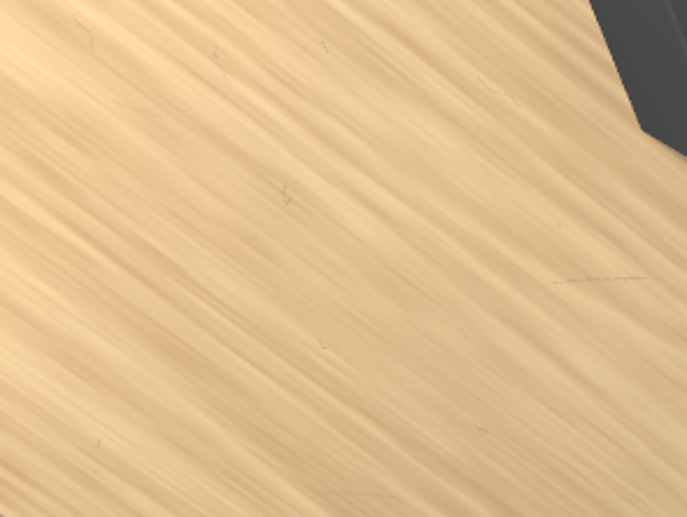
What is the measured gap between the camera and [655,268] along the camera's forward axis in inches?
13.41

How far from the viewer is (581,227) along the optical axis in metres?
0.339

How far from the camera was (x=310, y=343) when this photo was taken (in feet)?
1.142

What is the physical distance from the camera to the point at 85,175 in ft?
1.120

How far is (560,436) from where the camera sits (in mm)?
351

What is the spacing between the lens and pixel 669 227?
0.338 meters

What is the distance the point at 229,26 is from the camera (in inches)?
13.08
